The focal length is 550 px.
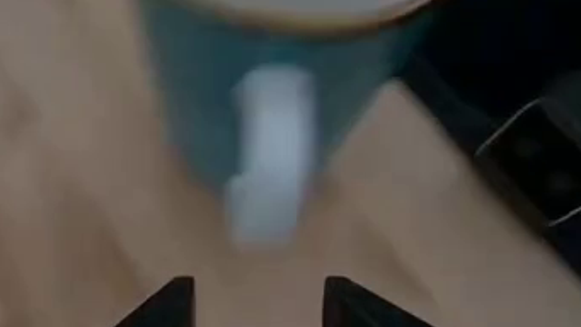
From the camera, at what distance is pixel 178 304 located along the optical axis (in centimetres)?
8.8

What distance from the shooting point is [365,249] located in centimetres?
23.2

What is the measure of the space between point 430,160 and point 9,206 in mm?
184

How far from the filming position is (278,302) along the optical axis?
215mm

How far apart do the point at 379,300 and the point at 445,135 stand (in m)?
0.184

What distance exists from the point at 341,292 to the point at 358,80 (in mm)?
71

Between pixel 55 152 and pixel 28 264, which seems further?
pixel 55 152

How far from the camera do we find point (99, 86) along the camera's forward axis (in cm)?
24.9

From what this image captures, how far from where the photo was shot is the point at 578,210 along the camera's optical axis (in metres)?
0.226

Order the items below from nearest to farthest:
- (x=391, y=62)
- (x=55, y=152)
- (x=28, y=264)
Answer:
(x=391, y=62), (x=28, y=264), (x=55, y=152)

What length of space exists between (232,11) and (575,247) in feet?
0.617

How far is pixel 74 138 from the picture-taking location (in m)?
0.234

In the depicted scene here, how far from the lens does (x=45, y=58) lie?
9.88 inches

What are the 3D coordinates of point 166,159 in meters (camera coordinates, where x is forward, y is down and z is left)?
(0.236, -0.002, 0.054)

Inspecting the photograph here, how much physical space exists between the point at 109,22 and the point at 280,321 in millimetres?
164

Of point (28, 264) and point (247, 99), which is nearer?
point (247, 99)

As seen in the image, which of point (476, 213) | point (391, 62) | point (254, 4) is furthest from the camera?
point (476, 213)

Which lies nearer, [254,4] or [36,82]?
[254,4]

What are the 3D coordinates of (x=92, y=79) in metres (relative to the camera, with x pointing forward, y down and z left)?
(0.250, -0.039, 0.092)

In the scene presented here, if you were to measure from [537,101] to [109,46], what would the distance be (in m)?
0.184

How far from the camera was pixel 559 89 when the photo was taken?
0.220m

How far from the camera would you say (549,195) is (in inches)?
9.13

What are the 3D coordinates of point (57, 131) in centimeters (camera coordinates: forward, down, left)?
(23.4, -1.4, 10.3)
